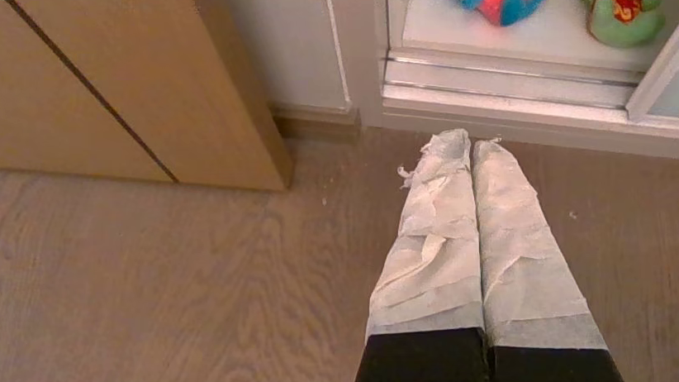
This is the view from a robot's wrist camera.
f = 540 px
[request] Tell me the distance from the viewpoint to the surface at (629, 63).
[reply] 0.76 m
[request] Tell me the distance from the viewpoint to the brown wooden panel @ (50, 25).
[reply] 0.49 m
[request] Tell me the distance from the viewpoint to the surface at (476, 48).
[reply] 0.79 m
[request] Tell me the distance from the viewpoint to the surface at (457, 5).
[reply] 0.83 m
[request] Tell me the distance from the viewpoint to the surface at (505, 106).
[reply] 0.76 m
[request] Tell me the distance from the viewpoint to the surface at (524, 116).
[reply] 0.76 m
